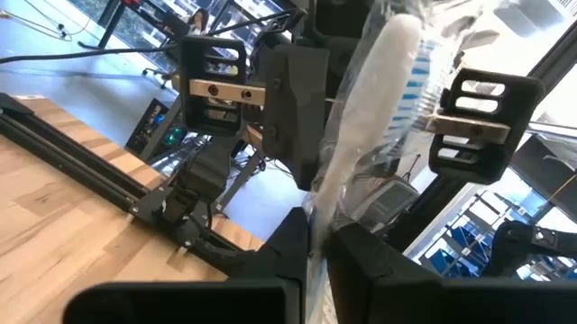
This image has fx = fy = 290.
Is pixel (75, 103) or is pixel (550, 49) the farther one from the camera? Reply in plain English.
Pixel (75, 103) sits farther back.
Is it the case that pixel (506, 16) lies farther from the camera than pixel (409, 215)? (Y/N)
Y
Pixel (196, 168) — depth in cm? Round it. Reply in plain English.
Pixel (196, 168) sits about 49 centimetres away.
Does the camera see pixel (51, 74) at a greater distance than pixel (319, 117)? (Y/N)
Y
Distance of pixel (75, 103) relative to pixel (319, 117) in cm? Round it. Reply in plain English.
Around 294 centimetres.
